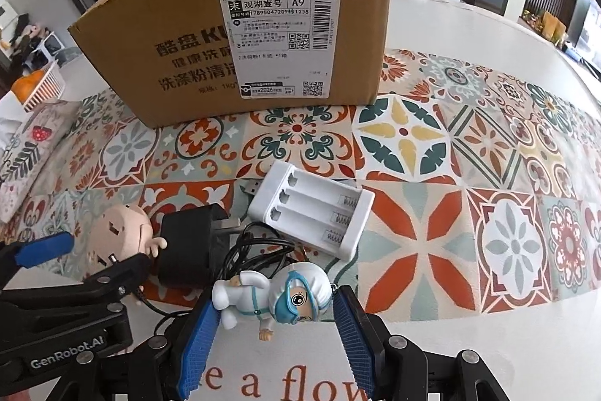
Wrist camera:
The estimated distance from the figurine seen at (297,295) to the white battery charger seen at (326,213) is 8.2 cm.
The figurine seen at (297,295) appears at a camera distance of 10.1 cm.
